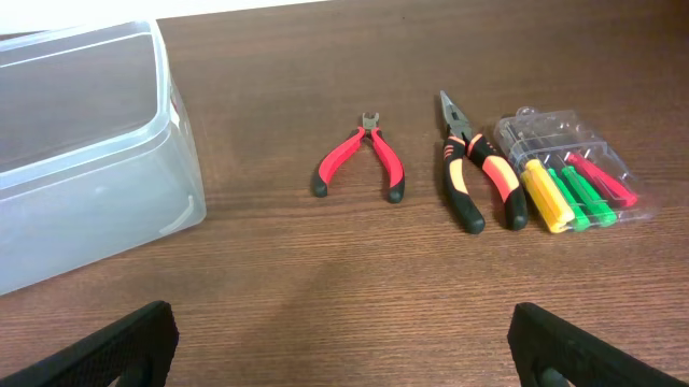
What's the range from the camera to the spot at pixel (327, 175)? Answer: Approximately 285 mm.
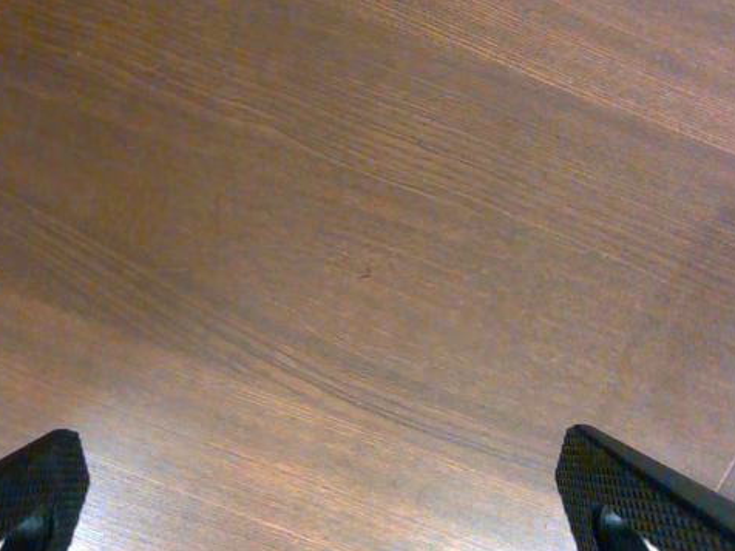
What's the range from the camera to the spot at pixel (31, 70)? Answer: Approximately 350 mm.
